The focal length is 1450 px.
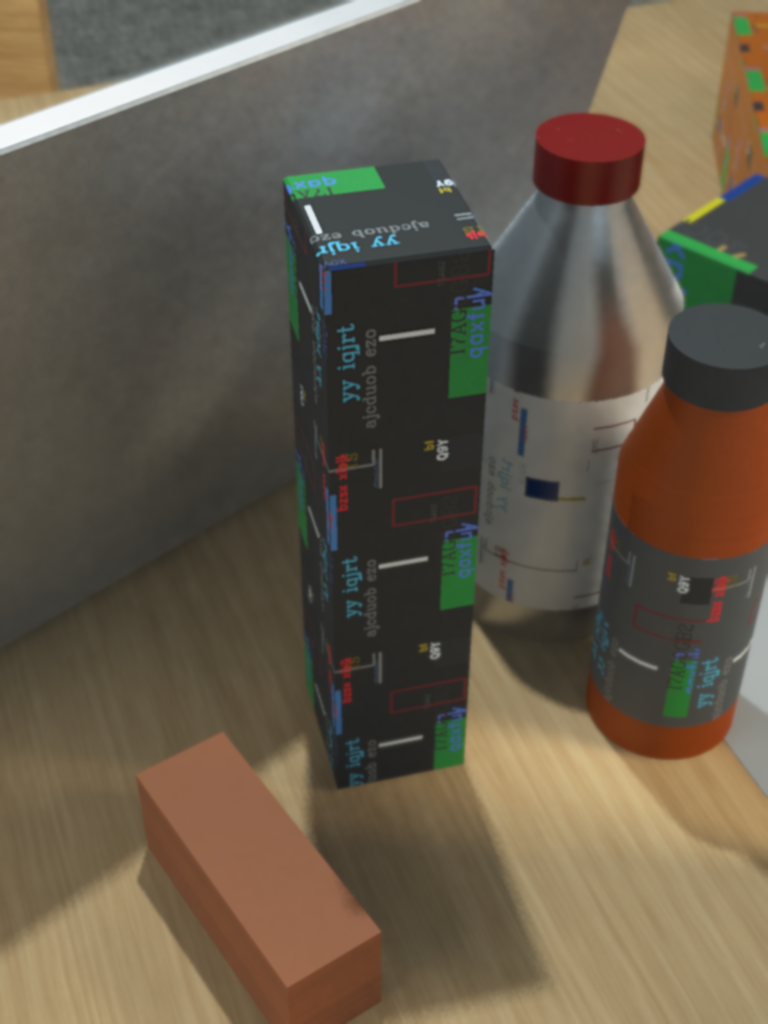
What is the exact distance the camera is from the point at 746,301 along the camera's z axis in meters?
0.518

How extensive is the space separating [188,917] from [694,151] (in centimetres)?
50.6

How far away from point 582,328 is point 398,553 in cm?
8.5

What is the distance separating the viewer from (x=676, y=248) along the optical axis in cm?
52.9

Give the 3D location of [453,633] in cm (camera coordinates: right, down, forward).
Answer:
(1.9, 3.3, 40.0)

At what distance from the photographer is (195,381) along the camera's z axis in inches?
17.48

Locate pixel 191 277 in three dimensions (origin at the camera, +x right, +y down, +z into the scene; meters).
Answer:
(-0.054, -0.065, 0.404)

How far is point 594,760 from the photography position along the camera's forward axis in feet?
1.445

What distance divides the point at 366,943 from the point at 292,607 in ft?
0.509

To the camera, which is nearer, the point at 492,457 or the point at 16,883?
the point at 16,883

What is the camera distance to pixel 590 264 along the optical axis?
39.9cm

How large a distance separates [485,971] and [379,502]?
0.425ft

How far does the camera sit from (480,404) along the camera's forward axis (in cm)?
35.1

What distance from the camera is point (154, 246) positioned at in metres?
0.383

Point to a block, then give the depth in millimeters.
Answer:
[260,888], 367 millimeters

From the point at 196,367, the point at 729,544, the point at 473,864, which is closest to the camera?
the point at 729,544

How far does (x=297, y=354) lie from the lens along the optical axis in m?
0.371

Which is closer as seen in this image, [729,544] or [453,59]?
[729,544]
